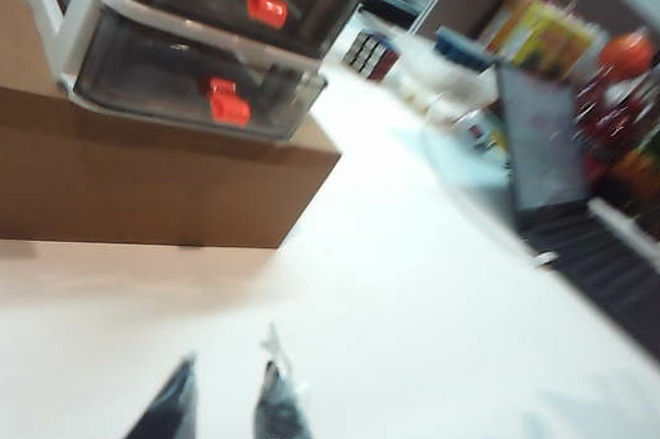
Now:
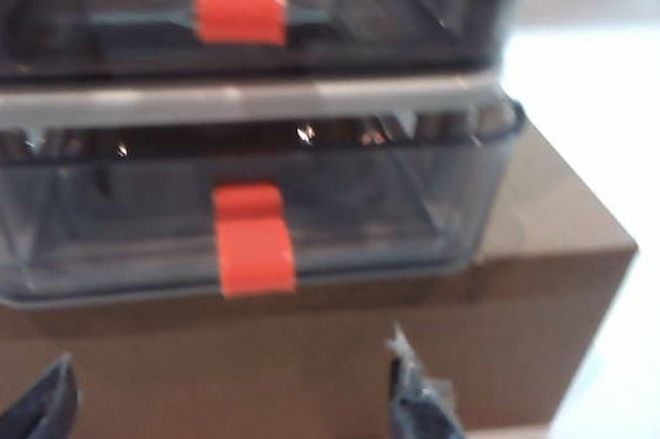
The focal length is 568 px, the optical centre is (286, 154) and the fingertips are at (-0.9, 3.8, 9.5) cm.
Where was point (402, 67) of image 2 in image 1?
[291, 48]
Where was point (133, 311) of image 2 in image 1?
[129, 133]
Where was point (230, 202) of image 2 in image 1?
[217, 85]
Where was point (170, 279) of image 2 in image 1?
[174, 113]
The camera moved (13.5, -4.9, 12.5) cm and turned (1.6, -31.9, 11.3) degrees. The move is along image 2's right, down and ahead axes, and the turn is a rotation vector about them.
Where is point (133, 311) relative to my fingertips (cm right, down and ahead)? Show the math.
In image 1: (129, 133)
Lens distortion: small
With the camera's turn undone = (129, 133) rotated by (-1.6, 31.9, -11.3) degrees = (452, 148)
Shift in x = 452 − 133 = 319 px
Pixels from centre = 452 − 286 = 166 px
Depth = (focal length × move right − pixels from centre × move ahead) / shift = (568 × 13.5 − 166 × 12.5) / 319 = (7668 − 2075) / 319 = 5593 / 319 = 17.5 cm
Right of the camera = (x − centre x) × depth / focal length = (133 − 286) × 17.5 / 568 = -4.7 cm
Down from the camera = (y − centre y) × depth / focal length = (311 − 154) × 17.5 / 568 = 4.8 cm
From the fingertips = (right, down, depth) − fingertips = (-4.7, 4.8, 17.5) − (-0.9, 3.8, 9.5) = (-3.8, 1.0, 8.0) cm
Is that point where the fingertips would close? no
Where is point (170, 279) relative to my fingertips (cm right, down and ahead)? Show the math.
In image 1: (174, 113)
Lens distortion: small
With the camera's turn undone = (174, 113) rotated by (-1.6, 31.9, -11.3) degrees = (494, 119)
Shift in x = 494 − 170 = 324 px
Pixels from centre = 494 − 286 = 208 px
Depth = (focal length × move right − pixels from centre × move ahead) / shift = (568 × 13.5 − 208 × 12.5) / 324 = (7668 − 2600) / 324 = 5068 / 324 = 15.6 cm
Right of the camera = (x − centre x) × depth / focal length = (170 − 286) × 15.6 / 568 = -3.2 cm
Down from the camera = (y − centre y) × depth / focal length = (279 − 154) × 15.6 / 568 = 3.4 cm
From the fingertips = (right, down, depth) − fingertips = (-3.2, 3.4, 15.6) − (-0.9, 3.8, 9.5) = (-2.3, -0.4, 6.1) cm
Is that point where the fingertips would close? no
